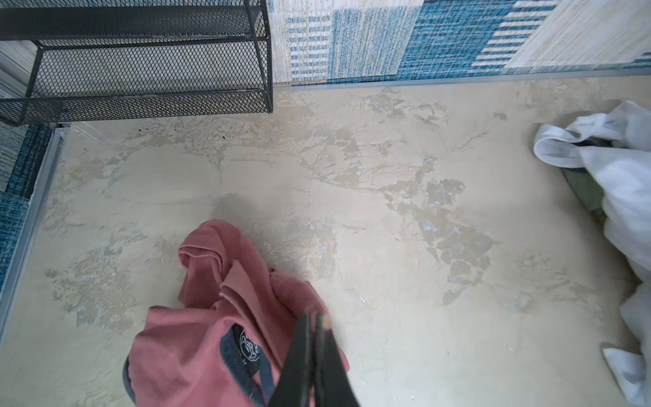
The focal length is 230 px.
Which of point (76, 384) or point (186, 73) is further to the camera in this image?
point (186, 73)

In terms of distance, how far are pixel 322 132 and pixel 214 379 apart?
324mm

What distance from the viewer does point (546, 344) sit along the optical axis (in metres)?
0.289

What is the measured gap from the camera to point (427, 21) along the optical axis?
1.145 ft

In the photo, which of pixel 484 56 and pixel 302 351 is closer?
pixel 302 351

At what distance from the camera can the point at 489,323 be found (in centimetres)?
29.5

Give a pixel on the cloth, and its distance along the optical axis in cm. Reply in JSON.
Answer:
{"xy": [197, 338], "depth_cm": 19.8}

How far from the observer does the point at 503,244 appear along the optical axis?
326 mm

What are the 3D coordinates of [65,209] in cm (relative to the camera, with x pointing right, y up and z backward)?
(-36.7, -1.8, -33.8)

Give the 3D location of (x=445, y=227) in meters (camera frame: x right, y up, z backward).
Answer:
(0.193, -0.042, -0.333)

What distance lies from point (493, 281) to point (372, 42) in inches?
14.93

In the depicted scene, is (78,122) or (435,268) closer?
(435,268)

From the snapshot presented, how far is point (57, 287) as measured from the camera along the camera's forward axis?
305 mm

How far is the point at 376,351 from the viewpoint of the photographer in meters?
0.284

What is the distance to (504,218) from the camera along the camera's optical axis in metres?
0.337

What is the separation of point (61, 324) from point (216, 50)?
0.404 metres

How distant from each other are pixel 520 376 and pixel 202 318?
37.5 centimetres

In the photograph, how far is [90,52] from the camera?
0.326m
